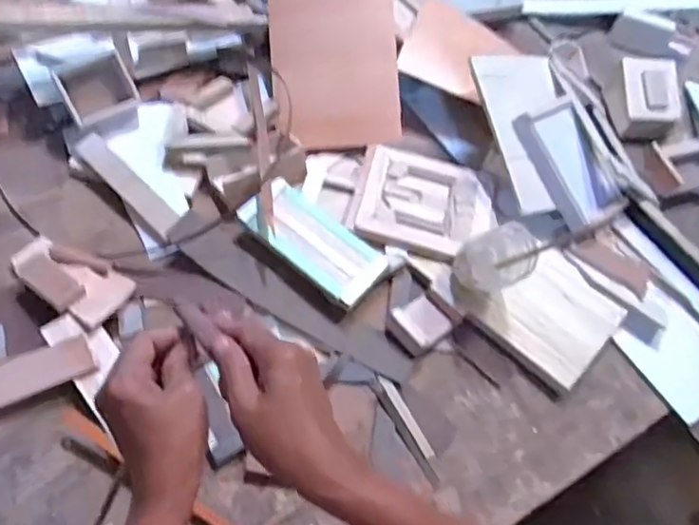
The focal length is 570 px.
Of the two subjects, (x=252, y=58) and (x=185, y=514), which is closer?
(x=185, y=514)

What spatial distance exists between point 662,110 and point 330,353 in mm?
592

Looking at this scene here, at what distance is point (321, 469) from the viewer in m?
0.32

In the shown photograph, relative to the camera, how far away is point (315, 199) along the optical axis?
706mm

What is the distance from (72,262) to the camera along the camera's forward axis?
0.60m

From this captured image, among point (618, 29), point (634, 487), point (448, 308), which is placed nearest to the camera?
point (448, 308)

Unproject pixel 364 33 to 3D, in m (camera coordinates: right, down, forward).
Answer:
(0.018, -0.292, 0.734)

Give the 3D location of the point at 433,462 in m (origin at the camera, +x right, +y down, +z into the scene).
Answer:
(0.084, 0.203, 0.589)

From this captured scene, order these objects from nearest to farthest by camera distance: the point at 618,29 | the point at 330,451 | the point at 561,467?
the point at 330,451
the point at 561,467
the point at 618,29

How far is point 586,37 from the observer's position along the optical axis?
101.6 cm

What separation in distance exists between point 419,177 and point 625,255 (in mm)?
278

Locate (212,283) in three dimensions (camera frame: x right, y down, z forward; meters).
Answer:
(-0.157, 0.024, 0.643)

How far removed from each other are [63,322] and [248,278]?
202 mm

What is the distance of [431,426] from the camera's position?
60.9 cm

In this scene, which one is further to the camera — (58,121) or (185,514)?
(58,121)

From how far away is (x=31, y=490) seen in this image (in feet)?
1.67

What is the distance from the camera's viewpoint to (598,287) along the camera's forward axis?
702 mm

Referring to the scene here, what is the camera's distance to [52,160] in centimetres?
69.8

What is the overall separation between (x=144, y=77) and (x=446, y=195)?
442 mm

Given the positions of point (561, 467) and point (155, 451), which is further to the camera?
point (561, 467)

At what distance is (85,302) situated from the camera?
0.58 meters

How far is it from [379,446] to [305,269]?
20.5cm

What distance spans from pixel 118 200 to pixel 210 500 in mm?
370
